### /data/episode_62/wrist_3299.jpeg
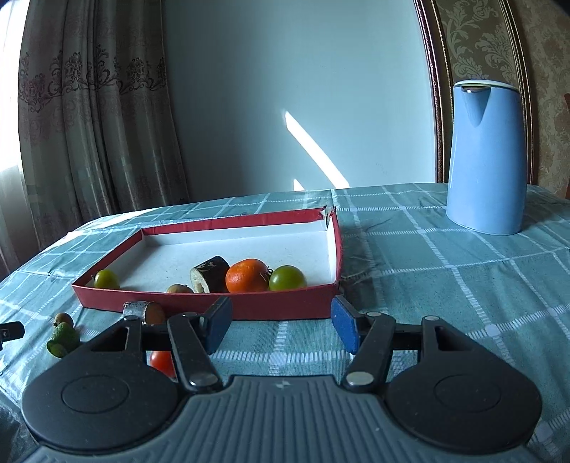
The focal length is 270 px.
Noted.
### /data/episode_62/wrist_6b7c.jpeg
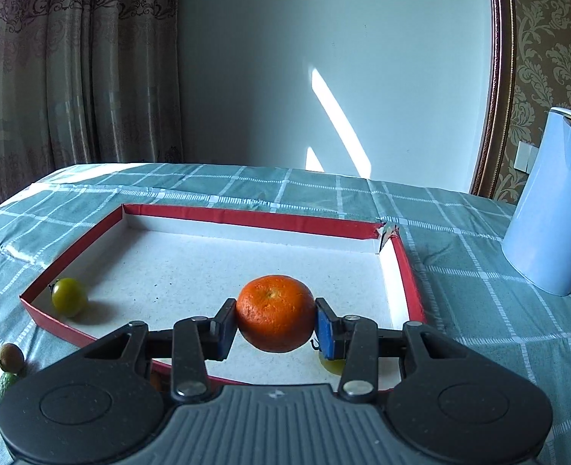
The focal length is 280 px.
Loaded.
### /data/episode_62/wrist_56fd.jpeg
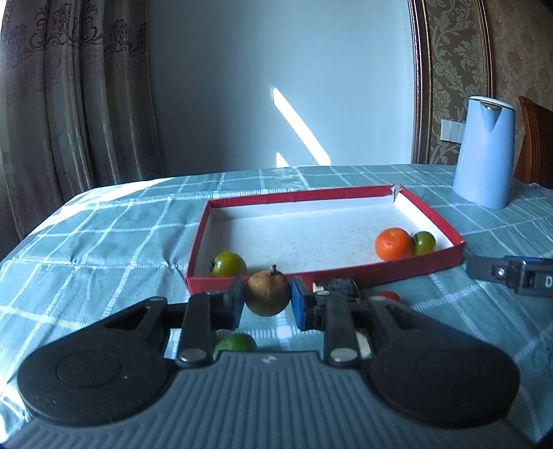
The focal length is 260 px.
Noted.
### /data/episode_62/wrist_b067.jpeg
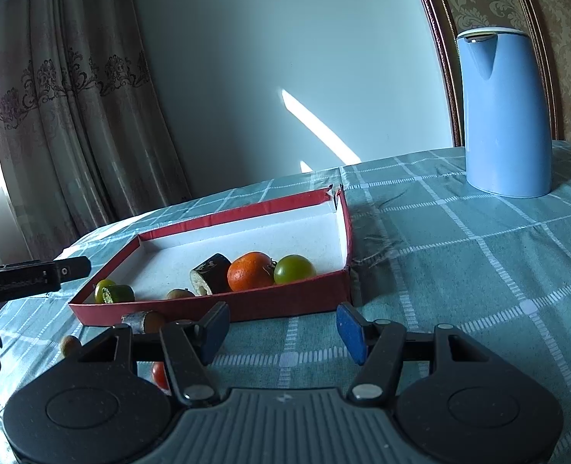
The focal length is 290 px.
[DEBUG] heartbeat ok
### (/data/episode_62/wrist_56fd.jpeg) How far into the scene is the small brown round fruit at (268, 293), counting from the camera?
approx. 5.2 in

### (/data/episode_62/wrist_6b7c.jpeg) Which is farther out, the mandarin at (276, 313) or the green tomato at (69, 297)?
the green tomato

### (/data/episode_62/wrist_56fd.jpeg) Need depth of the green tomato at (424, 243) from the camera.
approx. 10.2 in

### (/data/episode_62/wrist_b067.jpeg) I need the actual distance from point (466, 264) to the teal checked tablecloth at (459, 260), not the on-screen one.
approx. 0.3 in

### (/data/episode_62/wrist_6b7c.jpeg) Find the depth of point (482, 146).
approx. 26.2 in

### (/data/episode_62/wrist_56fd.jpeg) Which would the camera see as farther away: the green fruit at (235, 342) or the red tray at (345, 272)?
the red tray

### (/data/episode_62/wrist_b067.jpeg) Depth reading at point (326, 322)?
approx. 8.1 in

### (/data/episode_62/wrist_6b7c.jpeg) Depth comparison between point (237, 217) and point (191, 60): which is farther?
point (191, 60)

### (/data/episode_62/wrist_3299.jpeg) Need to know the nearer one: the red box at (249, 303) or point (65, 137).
the red box at (249, 303)

